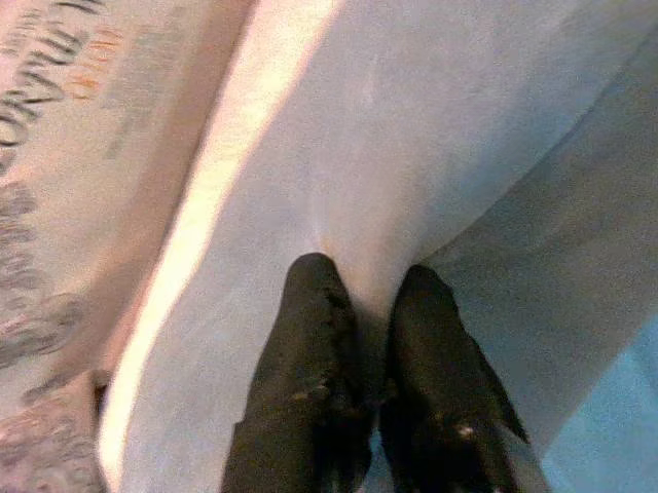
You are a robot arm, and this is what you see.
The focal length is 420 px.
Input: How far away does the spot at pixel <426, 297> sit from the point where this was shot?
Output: 68 mm
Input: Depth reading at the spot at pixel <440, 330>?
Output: 64 mm
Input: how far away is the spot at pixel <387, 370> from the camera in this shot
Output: 67 mm
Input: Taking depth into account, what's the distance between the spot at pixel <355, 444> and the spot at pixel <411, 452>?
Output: 8 mm
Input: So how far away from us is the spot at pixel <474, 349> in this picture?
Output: 62 mm
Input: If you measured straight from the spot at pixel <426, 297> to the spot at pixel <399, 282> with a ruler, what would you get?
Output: 6 mm
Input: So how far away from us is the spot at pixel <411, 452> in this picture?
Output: 59 mm
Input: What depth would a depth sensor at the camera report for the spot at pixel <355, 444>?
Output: 61 mm
